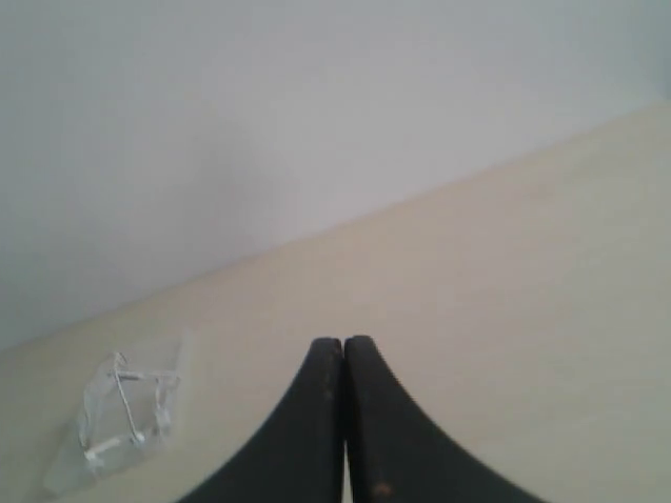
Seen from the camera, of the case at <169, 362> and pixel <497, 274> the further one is the case at <169, 362>.
